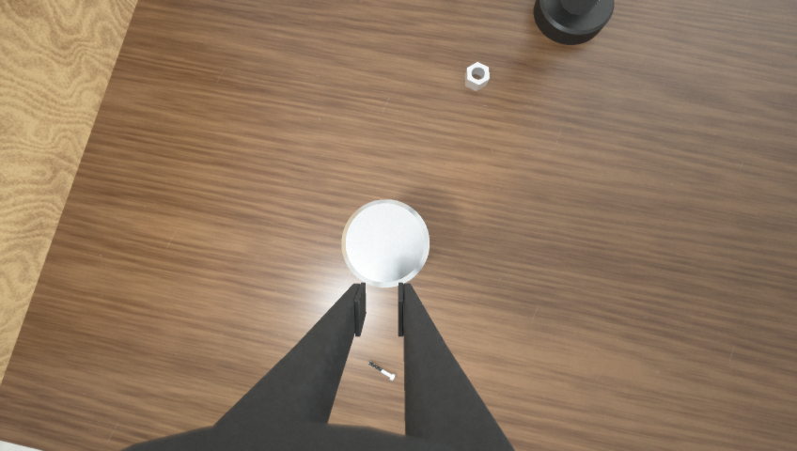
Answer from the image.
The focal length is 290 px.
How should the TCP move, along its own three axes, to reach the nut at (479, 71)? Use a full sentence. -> I can touch the nut at (479, 71) with my fingertips by moving 106 millimeters right, 189 millimeters up and 238 millimeters forward.
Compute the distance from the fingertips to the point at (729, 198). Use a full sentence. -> The gap from the gripper tips to the point at (729, 198) is around 439 millimeters.
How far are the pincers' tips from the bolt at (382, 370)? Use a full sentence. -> The straight-line distance between the gripper tips and the bolt at (382, 370) is 199 millimeters.
